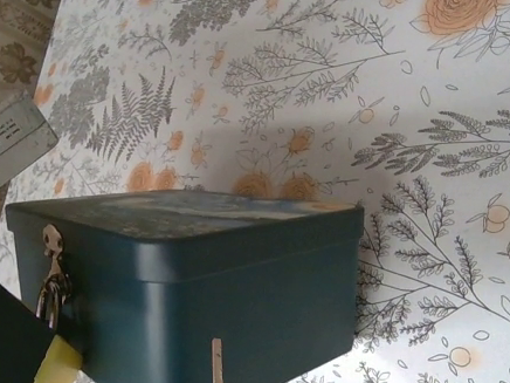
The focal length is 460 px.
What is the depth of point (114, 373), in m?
0.189
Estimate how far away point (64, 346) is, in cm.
18.9
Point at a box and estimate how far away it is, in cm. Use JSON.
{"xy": [174, 269], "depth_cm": 15.4}
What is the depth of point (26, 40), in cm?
76.6
